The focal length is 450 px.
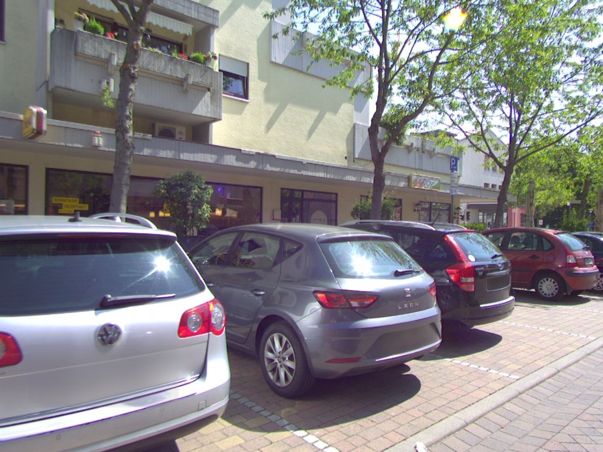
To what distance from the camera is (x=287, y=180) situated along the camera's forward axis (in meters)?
15.9

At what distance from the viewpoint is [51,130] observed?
908cm

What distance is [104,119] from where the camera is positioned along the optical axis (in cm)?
1178

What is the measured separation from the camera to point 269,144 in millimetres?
15421

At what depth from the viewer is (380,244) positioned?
4.75 m

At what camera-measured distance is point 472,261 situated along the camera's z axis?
18.1 ft

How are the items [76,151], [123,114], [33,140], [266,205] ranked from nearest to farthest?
[123,114] → [33,140] → [76,151] → [266,205]

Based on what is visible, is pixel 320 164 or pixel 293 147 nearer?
pixel 320 164

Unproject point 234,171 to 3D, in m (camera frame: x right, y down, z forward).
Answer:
(-2.09, -1.65, 13.93)

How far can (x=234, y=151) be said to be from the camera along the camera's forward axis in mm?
12006

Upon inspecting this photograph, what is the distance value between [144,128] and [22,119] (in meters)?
3.98

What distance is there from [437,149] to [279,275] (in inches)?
761

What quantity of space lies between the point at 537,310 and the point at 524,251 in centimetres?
216

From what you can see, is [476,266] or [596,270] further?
[596,270]

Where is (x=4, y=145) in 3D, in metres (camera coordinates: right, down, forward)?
(-6.51, -1.71, 9.66)

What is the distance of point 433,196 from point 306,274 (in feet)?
63.8

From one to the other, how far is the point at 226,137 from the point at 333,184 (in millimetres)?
5000

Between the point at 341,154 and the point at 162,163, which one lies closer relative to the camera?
the point at 162,163

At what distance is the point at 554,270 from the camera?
9656mm

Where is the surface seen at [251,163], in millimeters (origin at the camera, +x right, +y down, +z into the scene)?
(-1379, -1665, 12385)

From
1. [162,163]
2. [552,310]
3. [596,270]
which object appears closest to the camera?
[552,310]

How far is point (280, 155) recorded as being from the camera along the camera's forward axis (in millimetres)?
15650

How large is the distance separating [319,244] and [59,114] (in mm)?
9919
